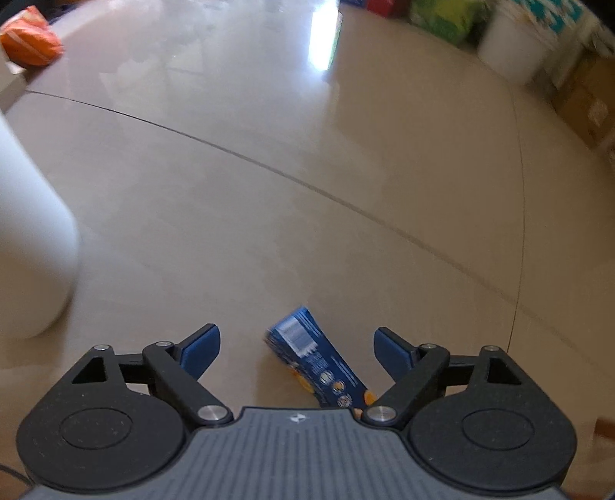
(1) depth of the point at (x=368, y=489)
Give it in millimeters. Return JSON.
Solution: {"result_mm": 37}
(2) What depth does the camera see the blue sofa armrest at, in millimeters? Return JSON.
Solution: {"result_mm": null}
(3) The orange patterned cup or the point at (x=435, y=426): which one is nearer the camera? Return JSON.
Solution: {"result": null}
